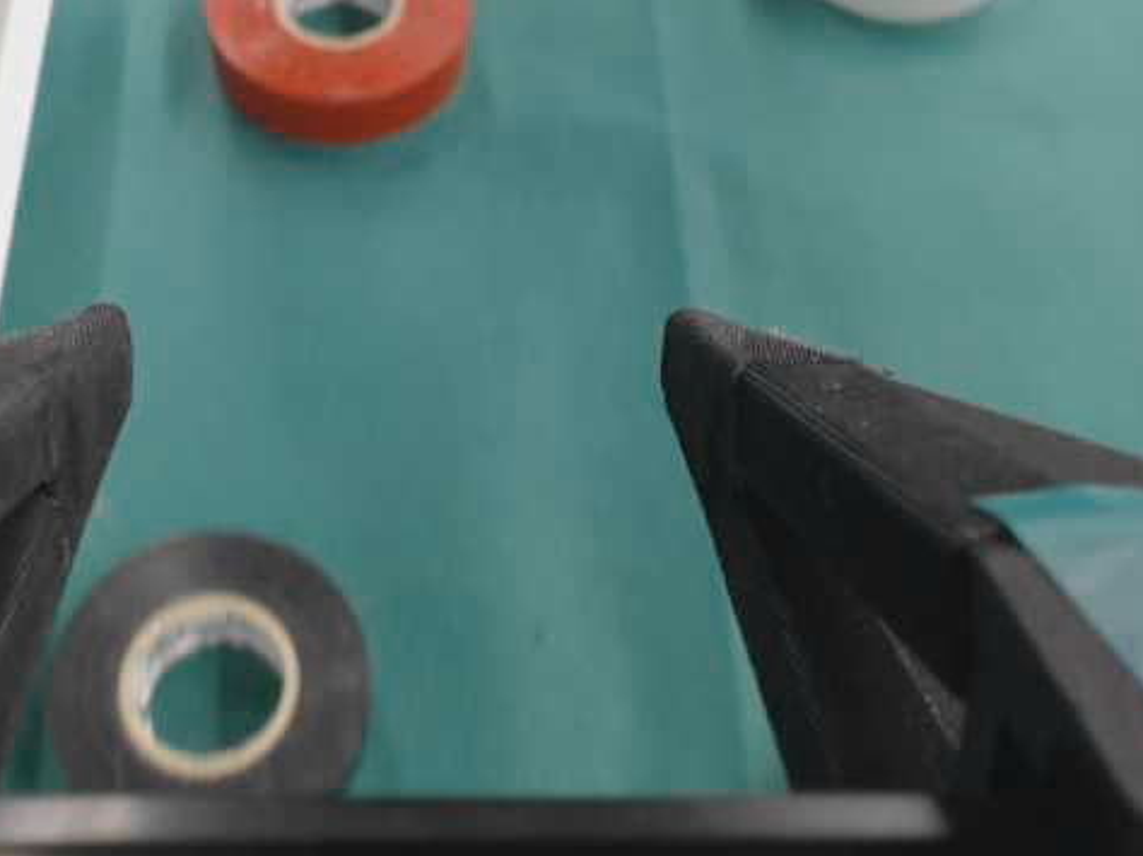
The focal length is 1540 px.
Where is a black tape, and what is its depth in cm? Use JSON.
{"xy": [189, 570], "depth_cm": 32.6}
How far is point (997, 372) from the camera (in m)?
0.378
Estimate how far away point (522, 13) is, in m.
0.443
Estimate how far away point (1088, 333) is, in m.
0.385
